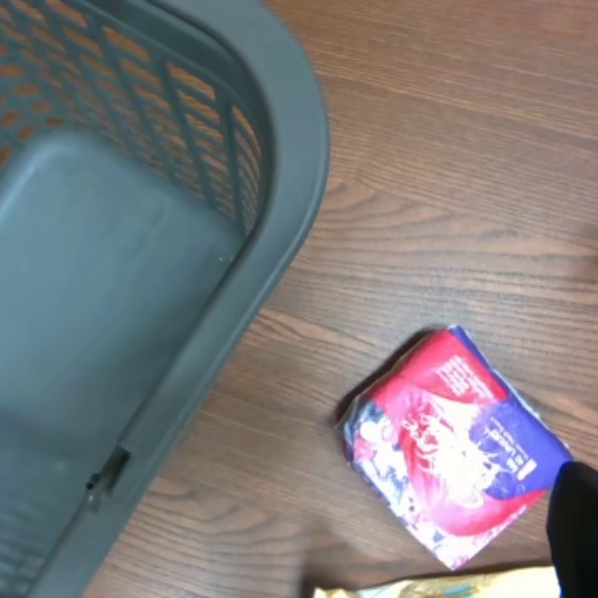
Does hugging the left side of the frame give more or less clearance from the packet located at (450, 447) than hugging the right side?
Answer:
more
Hit the grey basket located at (0, 288) sideways toward the farthest side edge of the frame. Which way is that, left or right?
Answer:
right
